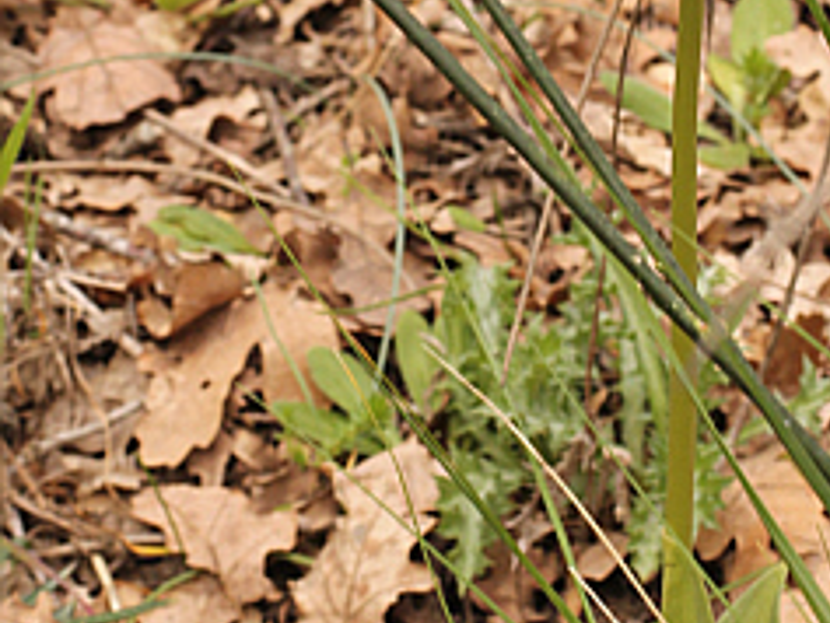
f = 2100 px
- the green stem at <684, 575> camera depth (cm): 42.2
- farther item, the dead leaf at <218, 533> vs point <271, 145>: point <271, 145>
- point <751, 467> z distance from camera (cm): 60.5
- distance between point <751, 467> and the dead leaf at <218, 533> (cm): 15.3
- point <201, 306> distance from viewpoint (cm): 65.6
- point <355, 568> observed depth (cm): 58.3
